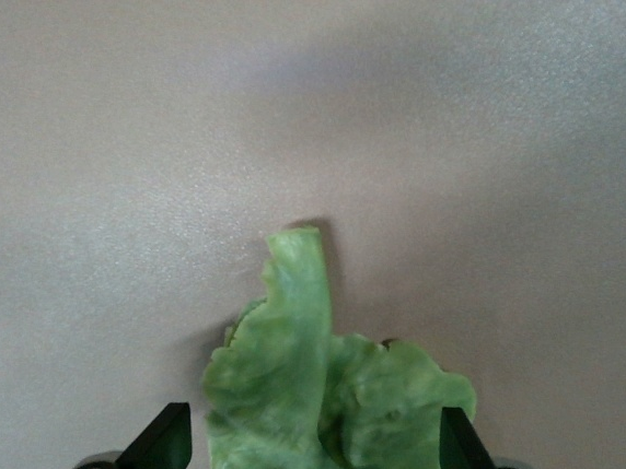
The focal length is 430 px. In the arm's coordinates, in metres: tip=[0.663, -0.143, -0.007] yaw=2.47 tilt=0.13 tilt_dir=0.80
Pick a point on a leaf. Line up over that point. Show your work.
Leaf: pixel (324, 426)
Going straight down, the gripper lands at: (316, 427)
Offset right in the picture ≈ 0.004 m
Offset up in the picture ≈ 0.006 m
Picture right, in the arm's axes = (cos(yaw), sin(yaw)) = (cos(2.47), sin(2.47)) = (-0.783, 0.622)
Picture up, in the arm's axes = (-sin(yaw), cos(yaw)) = (-0.622, -0.783)
Move = offset right × picture right + offset up × picture up = 0.004 × (-0.783, 0.622) + 0.006 × (-0.622, -0.783) = (-0.007, -0.002) m
Goal = tip + move = (0.663, -0.143) + (-0.007, -0.002) = (0.656, -0.145) m
Length of the move = √((-0.007)² + (-0.002)²) = 0.007 m
Lined up already (within 0.02 m)? 0.007 < 0.02, so yes
